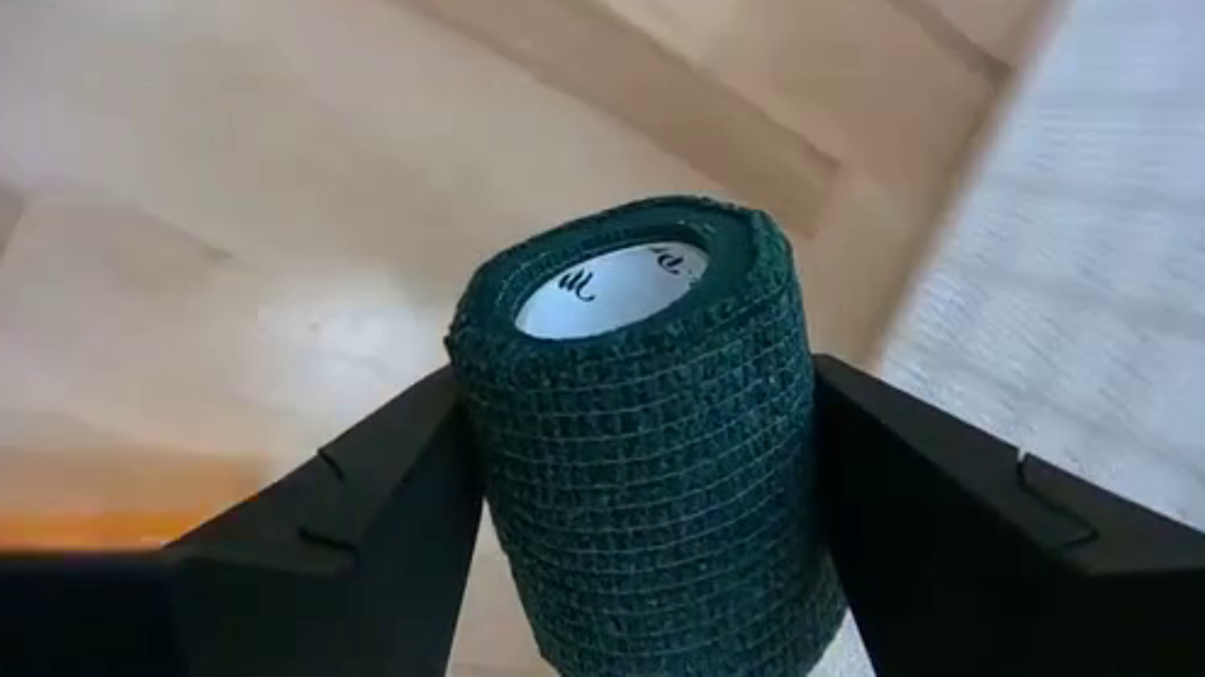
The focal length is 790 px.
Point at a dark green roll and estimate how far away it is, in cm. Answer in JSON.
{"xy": [643, 420], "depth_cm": 7.9}
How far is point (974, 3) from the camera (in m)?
0.220
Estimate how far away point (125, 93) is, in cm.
15.9
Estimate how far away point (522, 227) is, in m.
0.190
